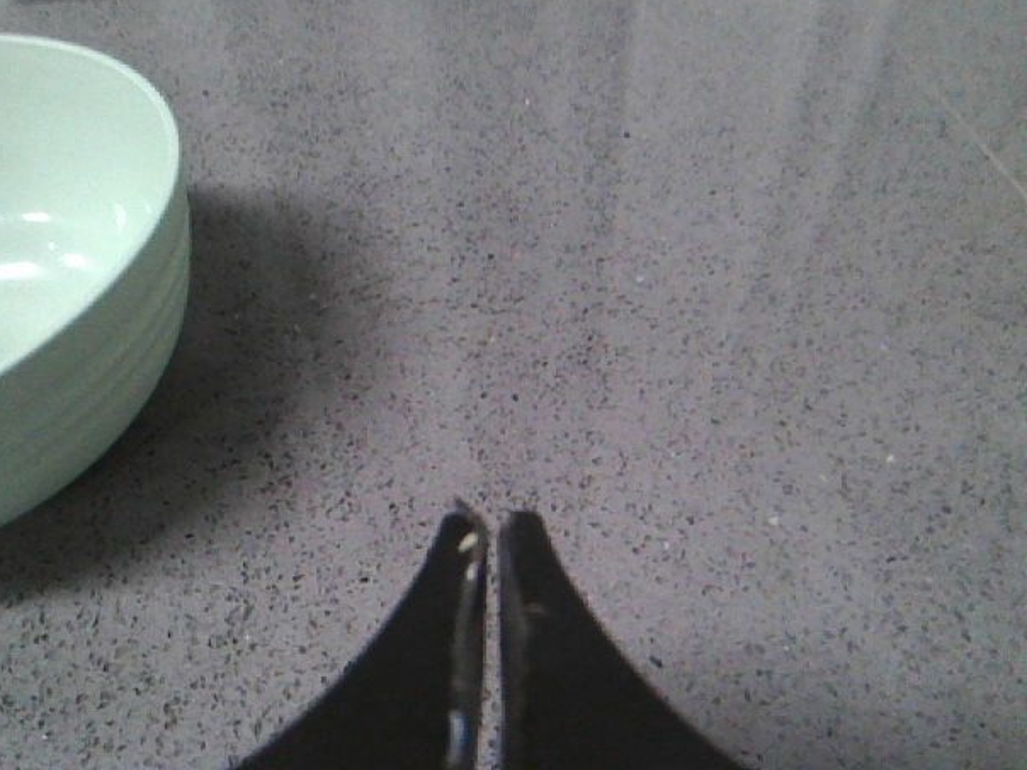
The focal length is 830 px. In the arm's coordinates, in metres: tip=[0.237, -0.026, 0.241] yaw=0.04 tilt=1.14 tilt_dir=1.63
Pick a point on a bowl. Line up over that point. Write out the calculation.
Bowl: at (62, 187)
Going straight down, the gripper lands: below the image
Gap right in the image ≈ -0.167 m
Gap up in the image ≈ 0.218 m
Image right, in the arm's axes = (cos(yaw), sin(yaw)) = (cos(0.04), sin(0.04)) = (0.999, 0.040)
Image up, in the arm's axes = (-sin(yaw), cos(yaw)) = (-0.040, 0.999)
Move = gap right × image right + gap up × image up = -0.167 × (0.999, 0.040) + 0.218 × (-0.040, 0.999) = (-0.176, 0.211) m
Target = tip + move = (0.237, -0.026) + (-0.176, 0.211) = (0.061, 0.185) m
Length of the move = √((-0.176)² + 0.211²) = 0.275 m
Already lined up (within 0.02 m)? 0.275 ≥ 0.02, so no
